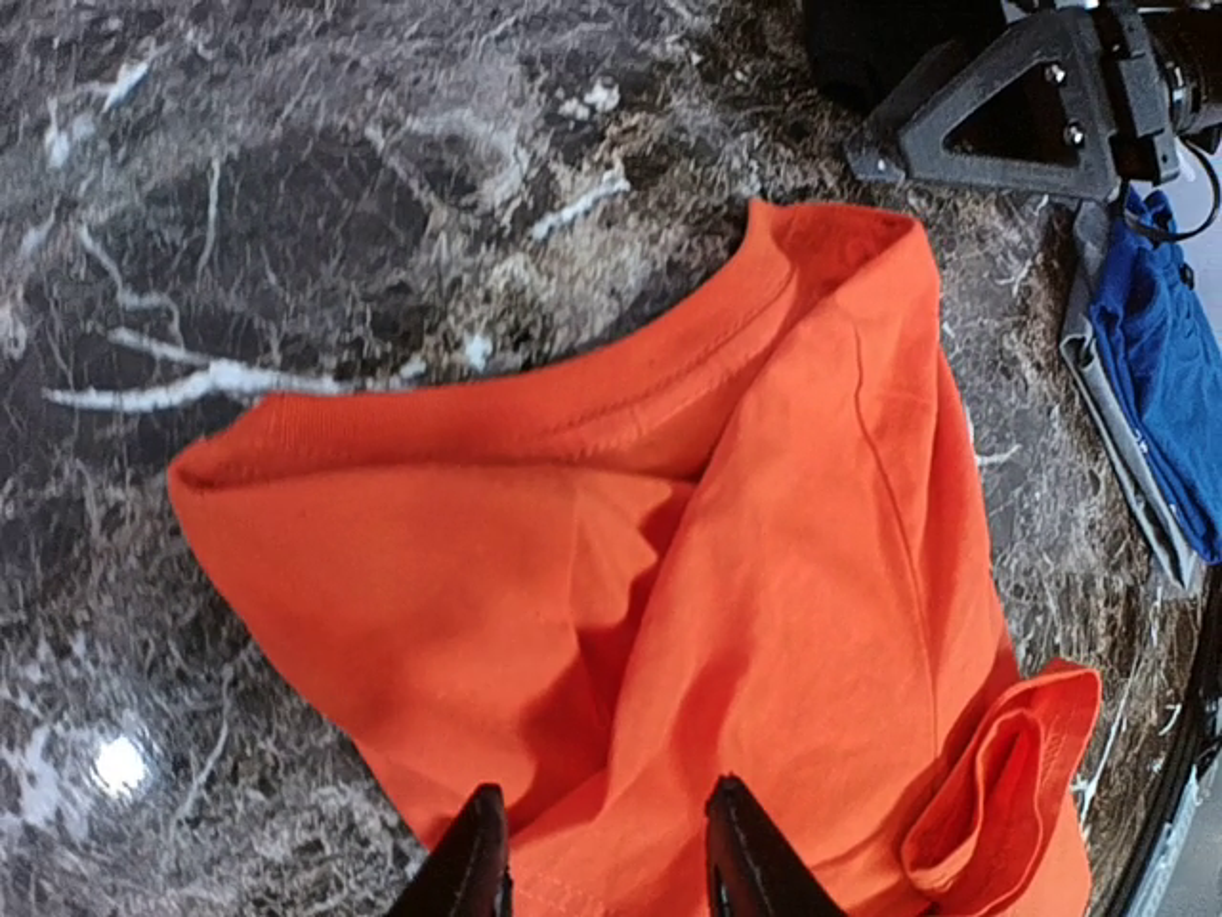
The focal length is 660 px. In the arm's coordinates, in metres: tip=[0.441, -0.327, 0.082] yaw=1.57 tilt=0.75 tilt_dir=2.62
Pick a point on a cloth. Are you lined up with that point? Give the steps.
Cloth: at (646, 568)
Where the gripper would land if it went straight down: (515, 747)
Gap right in the picture ≈ 0.032 m
Gap up in the picture ≈ 0.041 m
Picture right, in the arm's axes = (cos(yaw), sin(yaw)) = (cos(1.57), sin(1.57)) = (0.001, 1.000)
Picture up, in the arm's axes = (-sin(yaw), cos(yaw)) = (-1.000, 0.001)
Move = gap right × picture right + gap up × picture up = 0.032 × (0.001, 1.000) + 0.041 × (-1.000, 0.001) = (-0.041, 0.032) m
Target = tip + move = (0.441, -0.327) + (-0.041, 0.032) = (0.400, -0.295) m
Length of the move = √((-0.041)² + 0.032²) = 0.052 m
Lined up (within 0.02 m)? 0.052 ≥ 0.02, so no
